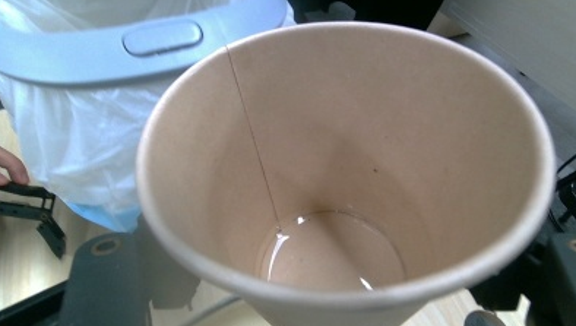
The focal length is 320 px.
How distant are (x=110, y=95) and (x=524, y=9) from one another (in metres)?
1.629

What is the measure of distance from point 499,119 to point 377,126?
49mm

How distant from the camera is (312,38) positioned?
9.7 cm

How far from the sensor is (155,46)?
167 millimetres

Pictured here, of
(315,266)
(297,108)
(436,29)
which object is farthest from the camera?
(436,29)

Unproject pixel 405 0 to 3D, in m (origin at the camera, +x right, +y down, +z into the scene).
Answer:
(0.486, -0.671, 1.292)

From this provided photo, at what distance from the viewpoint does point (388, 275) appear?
0.142 meters

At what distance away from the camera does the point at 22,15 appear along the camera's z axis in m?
0.218

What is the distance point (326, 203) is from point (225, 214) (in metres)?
0.071

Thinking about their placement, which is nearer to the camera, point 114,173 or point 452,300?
point 114,173

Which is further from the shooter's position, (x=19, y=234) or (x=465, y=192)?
(x=19, y=234)

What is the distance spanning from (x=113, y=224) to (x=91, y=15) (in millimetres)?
192

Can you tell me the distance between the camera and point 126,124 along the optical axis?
0.171m

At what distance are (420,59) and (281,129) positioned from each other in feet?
0.191

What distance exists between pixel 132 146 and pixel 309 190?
101mm

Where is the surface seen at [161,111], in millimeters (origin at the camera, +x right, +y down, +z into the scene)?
(-31, -12, 77)

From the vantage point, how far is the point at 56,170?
0.182 m

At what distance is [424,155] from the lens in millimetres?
107

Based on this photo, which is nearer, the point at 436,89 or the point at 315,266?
the point at 436,89

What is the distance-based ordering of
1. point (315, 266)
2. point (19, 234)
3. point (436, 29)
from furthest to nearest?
1. point (436, 29)
2. point (19, 234)
3. point (315, 266)

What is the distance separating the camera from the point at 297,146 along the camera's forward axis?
0.460 feet

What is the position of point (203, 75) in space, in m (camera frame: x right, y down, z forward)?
(-0.023, -0.024, 0.088)

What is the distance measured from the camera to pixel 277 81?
10.8 cm
